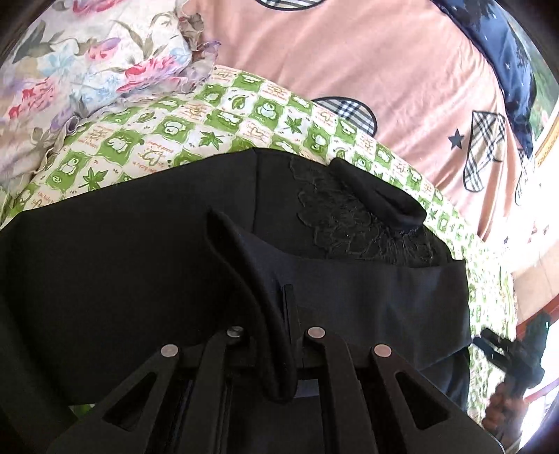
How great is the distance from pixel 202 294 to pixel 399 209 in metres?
0.257

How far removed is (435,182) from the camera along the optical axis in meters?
0.348

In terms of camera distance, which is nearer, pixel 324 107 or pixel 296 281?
pixel 296 281

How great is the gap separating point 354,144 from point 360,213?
5.06 inches

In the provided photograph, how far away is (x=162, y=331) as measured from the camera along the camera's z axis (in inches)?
4.28

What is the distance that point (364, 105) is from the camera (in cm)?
27.9

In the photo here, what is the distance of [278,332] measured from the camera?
83 mm

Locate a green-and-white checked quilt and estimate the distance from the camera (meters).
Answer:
(209,122), 0.208 meters

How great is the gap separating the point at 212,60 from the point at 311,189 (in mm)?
251

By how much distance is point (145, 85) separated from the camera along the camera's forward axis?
0.620 feet

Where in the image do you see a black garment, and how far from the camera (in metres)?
(139,262), 0.121 metres

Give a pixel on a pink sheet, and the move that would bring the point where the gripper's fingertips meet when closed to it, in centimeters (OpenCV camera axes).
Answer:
[349, 63], offset (10.9, -28.6, 9.7)

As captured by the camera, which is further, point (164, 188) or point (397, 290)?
point (397, 290)

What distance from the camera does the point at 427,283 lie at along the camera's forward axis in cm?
24.3

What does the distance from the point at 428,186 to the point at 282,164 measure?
1.037 feet

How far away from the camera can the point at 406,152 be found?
0.322m

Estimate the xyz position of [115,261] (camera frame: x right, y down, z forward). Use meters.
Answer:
(-0.104, 0.018, 0.112)

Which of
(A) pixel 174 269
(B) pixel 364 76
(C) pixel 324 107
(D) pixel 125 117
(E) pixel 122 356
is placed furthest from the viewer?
(C) pixel 324 107

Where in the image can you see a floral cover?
(87, 70)

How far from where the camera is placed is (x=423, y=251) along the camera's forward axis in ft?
0.887

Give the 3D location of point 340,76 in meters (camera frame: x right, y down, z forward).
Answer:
(0.098, -0.238, 0.249)
